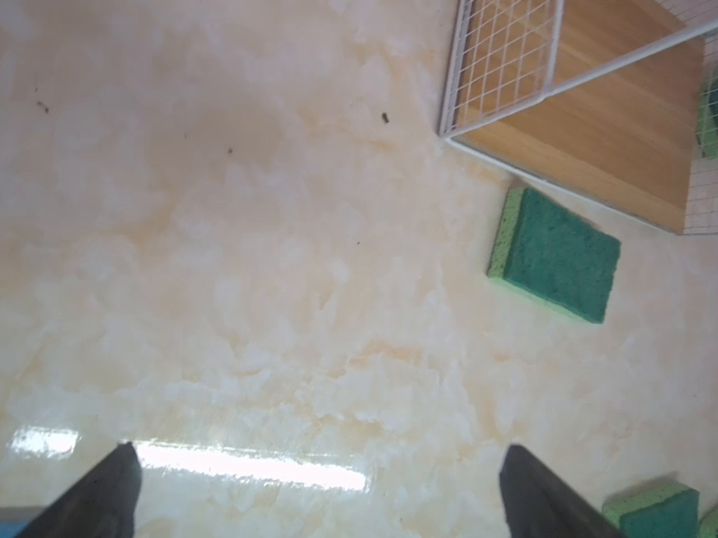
4 cm wide hole, the green sponge near 552,255 pass or not
Return a boolean.
false
What distance is the green sponge near 552,255 from the camera at?
approximately 28.9 cm
